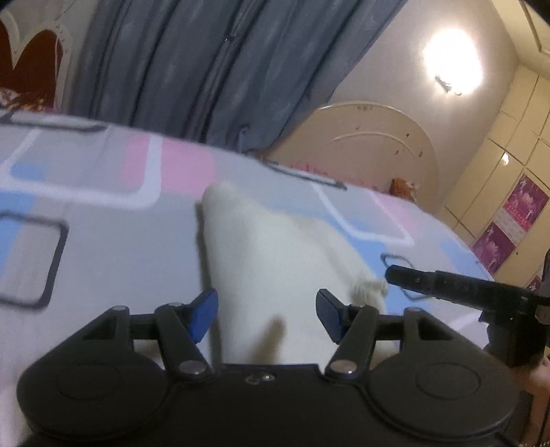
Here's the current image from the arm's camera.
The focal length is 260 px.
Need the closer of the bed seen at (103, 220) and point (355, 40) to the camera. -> bed seen at (103, 220)
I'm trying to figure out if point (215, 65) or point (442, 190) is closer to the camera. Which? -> point (215, 65)
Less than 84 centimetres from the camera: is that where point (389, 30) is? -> No.
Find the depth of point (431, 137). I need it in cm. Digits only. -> 167.9
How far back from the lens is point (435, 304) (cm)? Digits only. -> 39.7
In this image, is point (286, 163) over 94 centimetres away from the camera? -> Yes.
